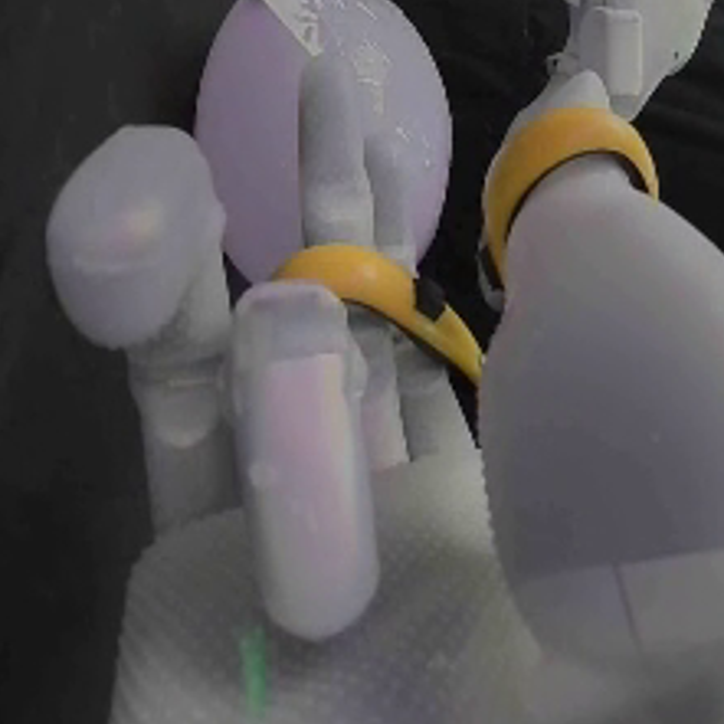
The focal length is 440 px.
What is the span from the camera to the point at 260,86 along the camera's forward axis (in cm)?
18.9

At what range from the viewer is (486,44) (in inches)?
38.49

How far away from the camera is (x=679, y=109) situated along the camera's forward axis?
2.919 ft

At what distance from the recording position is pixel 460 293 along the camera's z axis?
30.93 inches

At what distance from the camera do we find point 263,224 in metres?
0.219

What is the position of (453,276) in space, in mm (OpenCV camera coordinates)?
(170, -126, 806)

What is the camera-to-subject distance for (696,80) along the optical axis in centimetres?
90.8

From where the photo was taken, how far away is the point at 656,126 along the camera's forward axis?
88.1 centimetres

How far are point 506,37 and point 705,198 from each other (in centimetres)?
63.6

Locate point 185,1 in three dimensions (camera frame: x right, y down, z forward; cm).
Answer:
(-11.3, -15.5, 21.4)

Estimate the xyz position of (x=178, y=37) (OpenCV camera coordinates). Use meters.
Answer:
(-0.114, -0.138, 0.218)

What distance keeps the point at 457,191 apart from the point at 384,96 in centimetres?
70.2

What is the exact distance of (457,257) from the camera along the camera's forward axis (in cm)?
82.8

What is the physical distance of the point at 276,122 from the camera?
7.53 inches
